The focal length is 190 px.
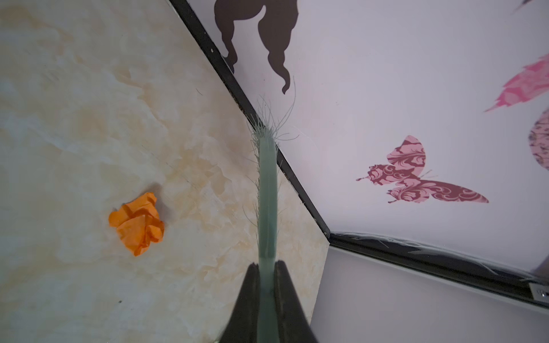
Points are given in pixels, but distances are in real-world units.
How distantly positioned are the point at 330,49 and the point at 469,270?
544 millimetres

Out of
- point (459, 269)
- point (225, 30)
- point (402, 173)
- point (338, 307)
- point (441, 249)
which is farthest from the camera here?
point (338, 307)

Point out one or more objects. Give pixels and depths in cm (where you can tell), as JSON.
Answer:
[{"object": "black edging", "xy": [298, 190], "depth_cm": 42.8}, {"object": "brush", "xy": [268, 193]}]

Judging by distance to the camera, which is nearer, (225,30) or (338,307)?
(225,30)

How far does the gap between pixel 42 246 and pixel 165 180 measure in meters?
0.094

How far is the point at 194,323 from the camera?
231mm

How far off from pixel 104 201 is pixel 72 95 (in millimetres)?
83

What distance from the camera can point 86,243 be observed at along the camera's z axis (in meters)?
0.157

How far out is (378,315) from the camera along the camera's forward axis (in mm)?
469

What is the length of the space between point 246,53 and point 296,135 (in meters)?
0.157

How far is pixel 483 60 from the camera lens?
0.614ft

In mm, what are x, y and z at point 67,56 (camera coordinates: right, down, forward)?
(-153, -77, 148)

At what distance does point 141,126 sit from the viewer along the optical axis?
7.36 inches

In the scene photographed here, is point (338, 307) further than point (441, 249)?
Yes

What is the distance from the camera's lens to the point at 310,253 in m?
0.465

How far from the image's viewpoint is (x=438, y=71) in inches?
8.22

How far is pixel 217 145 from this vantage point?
0.256 metres

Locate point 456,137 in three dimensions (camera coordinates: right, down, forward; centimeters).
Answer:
(25.0, -3.2, 25.3)
